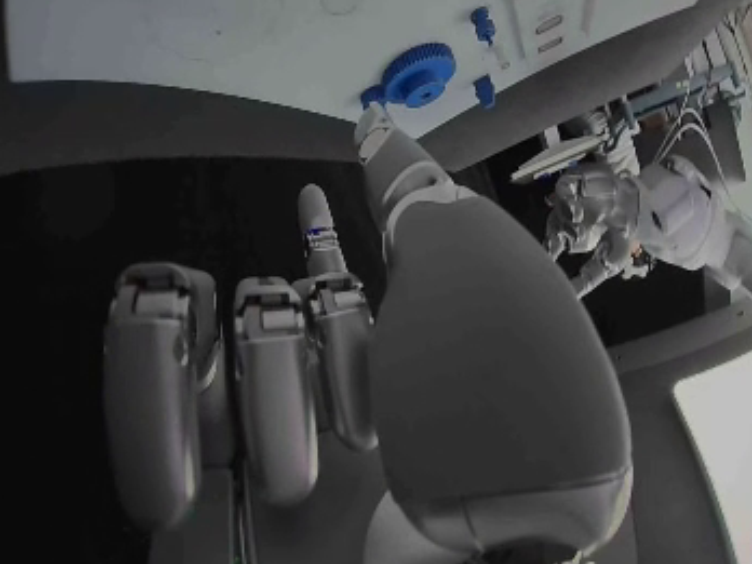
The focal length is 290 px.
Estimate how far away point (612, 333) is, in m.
2.567
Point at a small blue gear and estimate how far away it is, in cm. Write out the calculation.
Location: (420, 76)
Opposite edges: (393, 102), (448, 47)
Span in the image = sqrt((448 - 393)^2 + (102 - 47)^2) = 78 px
Actual span: about 5.6 cm
Depth = focal length * actual span / span in the image = 290 * 5.6 / 78 = 20.8 cm
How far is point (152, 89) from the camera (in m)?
0.118
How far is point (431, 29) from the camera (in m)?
0.176
